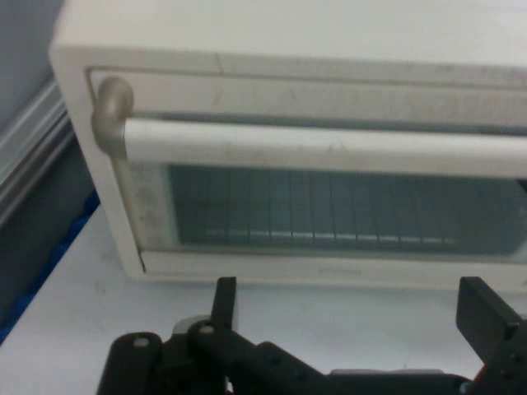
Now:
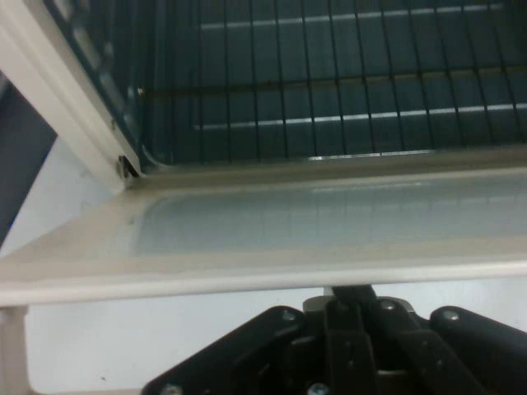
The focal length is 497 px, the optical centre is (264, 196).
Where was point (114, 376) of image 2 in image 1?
out of view
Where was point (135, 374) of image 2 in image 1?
out of view
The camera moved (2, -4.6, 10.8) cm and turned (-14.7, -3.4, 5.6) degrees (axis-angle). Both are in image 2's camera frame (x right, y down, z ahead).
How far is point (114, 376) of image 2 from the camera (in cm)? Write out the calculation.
In image 1: out of view, so can't triangulate
Depth by eye: about 39.3 cm
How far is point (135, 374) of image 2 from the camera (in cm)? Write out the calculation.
In image 1: out of view, so can't triangulate
Depth by eye: about 39.3 cm
